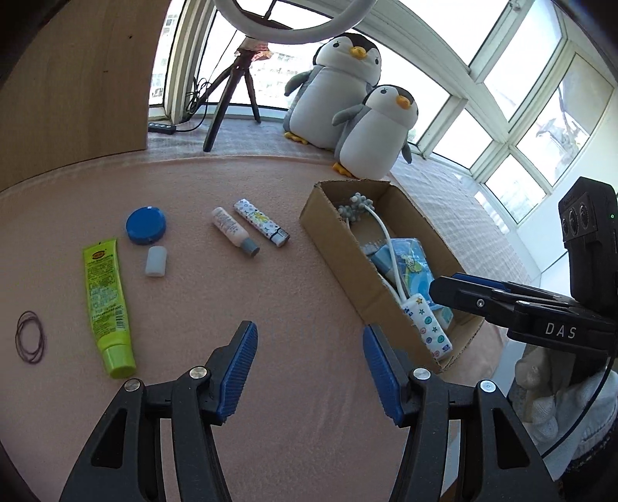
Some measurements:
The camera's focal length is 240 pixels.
What's the z-distance of the spot at pixel (467, 143) from the camera?
a) 0.971 m
b) 2.459 m
c) 1.545 m
Answer: a)
What's the z-distance of the spot at pixel (148, 389) from the camera?
a) 0.496 m
b) 0.128 m
c) 0.065 m
d) 0.252 m
Answer: c)
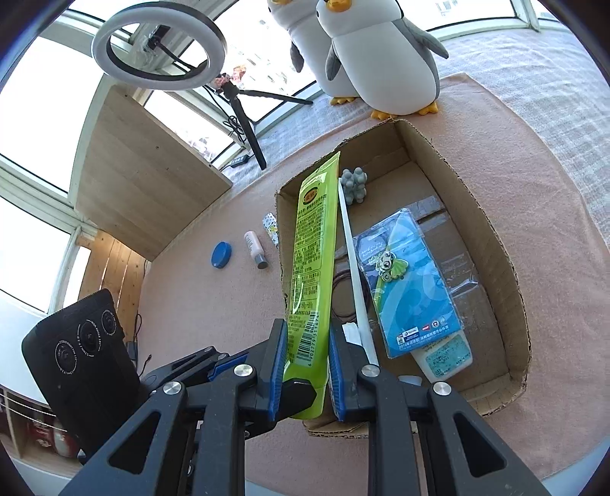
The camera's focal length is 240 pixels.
What's the z-distance of the spot at pixel (460, 148) from the camera?
a) 0.205 m
b) 0.102 m
Answer: a)
What's the z-distance of the spot at pixel (364, 433) from the camera?
a) 0.086 m
b) 0.126 m
Answer: b)
